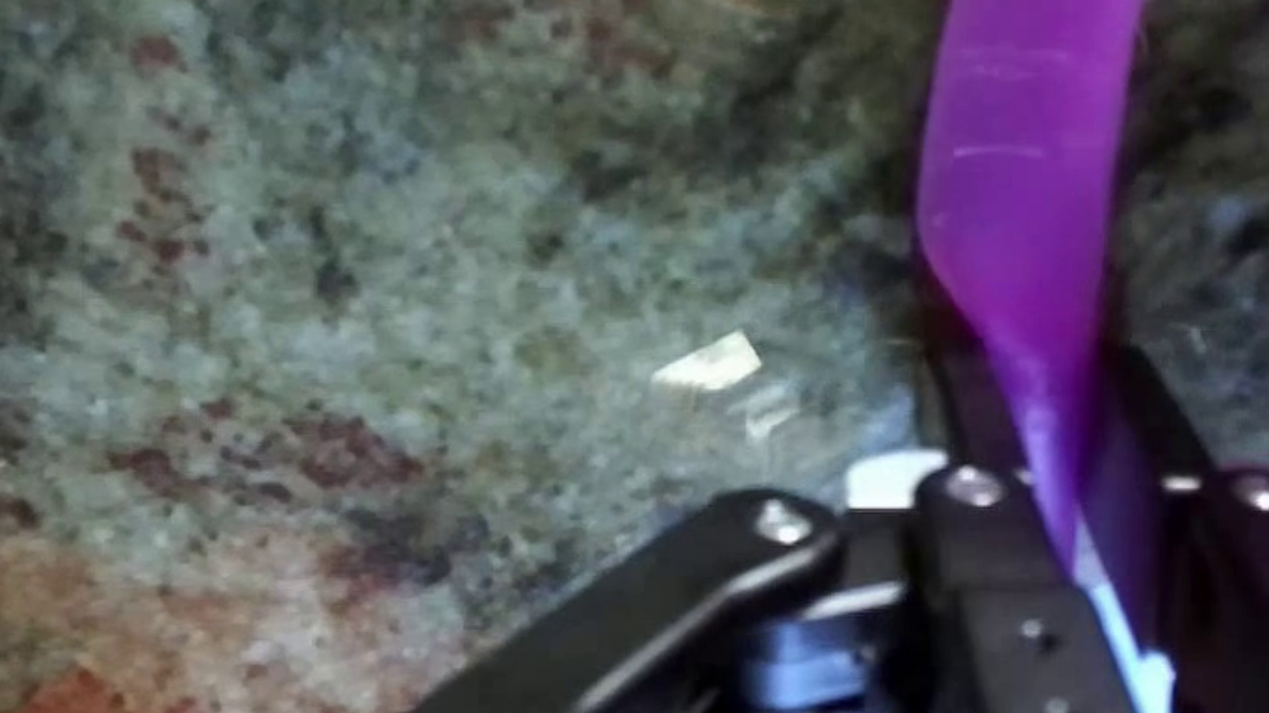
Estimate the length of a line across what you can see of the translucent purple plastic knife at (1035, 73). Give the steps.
Real size ≈ 2.1 cm
Edges: (938, 58), (1125, 87)
Size in the image = √((1125 - 938)² + (87 - 58)²) = 189 px
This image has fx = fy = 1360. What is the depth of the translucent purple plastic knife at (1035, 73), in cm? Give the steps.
Depth = focal length × real size / size in the image = 1360 × 2.1 / 189 = 15.1 cm
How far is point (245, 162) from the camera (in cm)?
16.5
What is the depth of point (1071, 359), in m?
0.162
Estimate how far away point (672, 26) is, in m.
0.157
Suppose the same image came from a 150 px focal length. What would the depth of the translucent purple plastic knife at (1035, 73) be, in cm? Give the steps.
Depth = focal length × real size / size in the image = 150 × 2.1 / 189 = 1.7 cm
